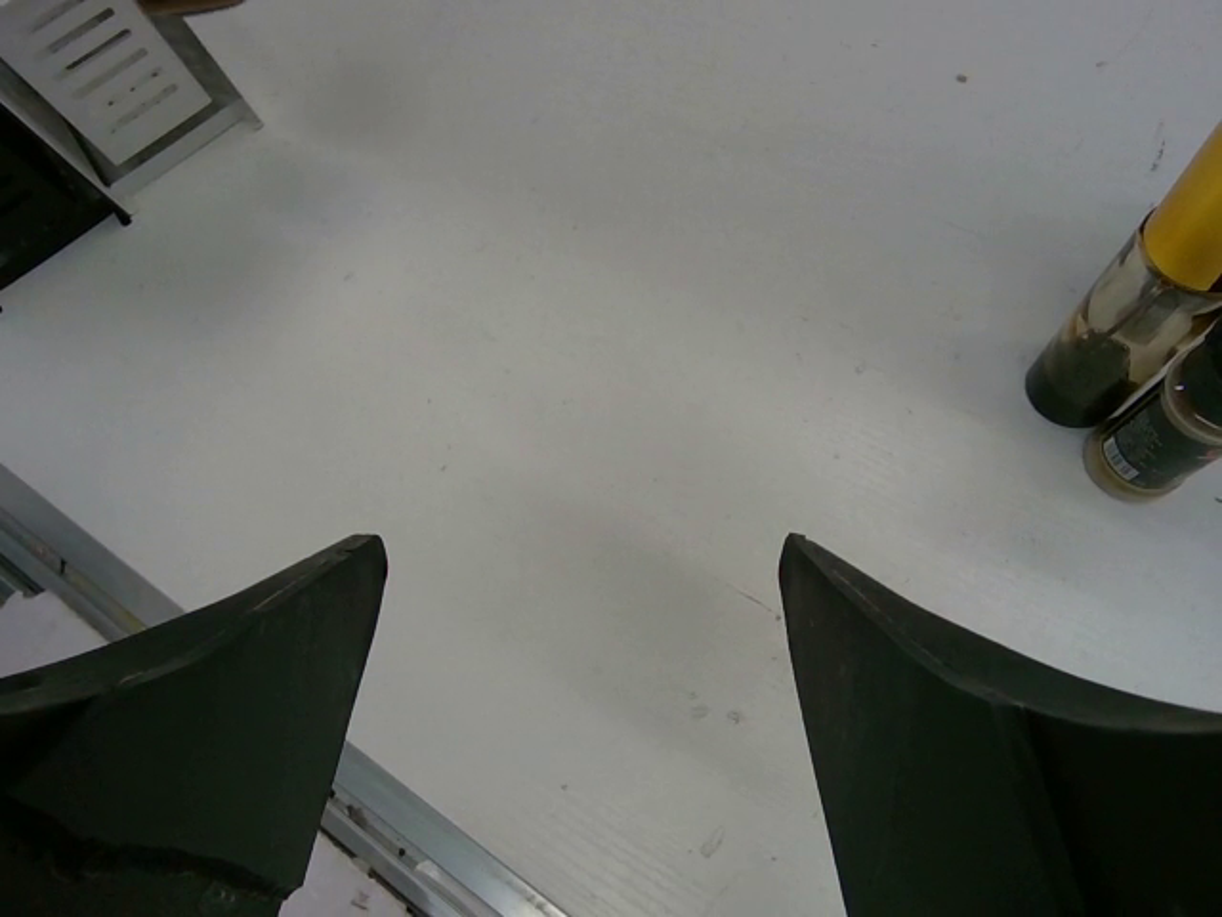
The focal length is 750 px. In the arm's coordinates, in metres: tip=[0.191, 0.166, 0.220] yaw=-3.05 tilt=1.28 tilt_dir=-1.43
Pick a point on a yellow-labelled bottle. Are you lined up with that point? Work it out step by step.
Yellow-labelled bottle: pixel (1121, 316)
Going straight down, the gripper lands at: (673, 676)
Error right in the image ≈ 0.180 m
Error up in the image ≈ 0.120 m
Image right, in the arm's axes = (cos(yaw), sin(yaw)) = (cos(-3.05), sin(-3.05)) = (-0.996, -0.091)
Image up, in the arm's axes = (-sin(yaw), cos(yaw)) = (0.091, -0.996)
Move = error right · image right + error up · image up = 0.180 · (-0.996, -0.091) + 0.120 · (0.091, -0.996) = (-0.168, -0.136) m
New position = tip + move = (0.191, 0.166) + (-0.168, -0.136) = (0.023, 0.030) m
Length of the move = √((-0.168)² + (-0.136)²) = 0.216 m
Lined up (within 0.02 m)? 0.216 ≥ 0.02, so no
